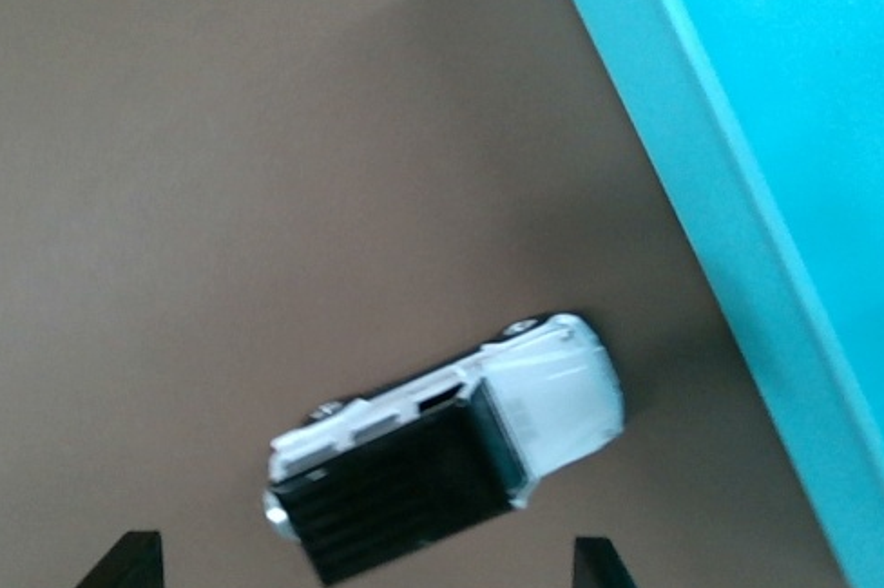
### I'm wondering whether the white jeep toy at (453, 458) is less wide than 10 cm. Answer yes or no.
Yes

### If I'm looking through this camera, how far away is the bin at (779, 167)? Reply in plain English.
Seen from the camera, the bin at (779, 167) lies at a depth of 25.3 cm.

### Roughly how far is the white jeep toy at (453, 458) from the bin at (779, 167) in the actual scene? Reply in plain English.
The distance of the white jeep toy at (453, 458) from the bin at (779, 167) is about 15.8 cm.

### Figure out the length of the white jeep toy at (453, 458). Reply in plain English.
The actual length of the white jeep toy at (453, 458) is close to 14.2 cm.

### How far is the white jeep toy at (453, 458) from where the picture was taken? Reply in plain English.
The distance between the lens and the white jeep toy at (453, 458) is 22.7 cm.

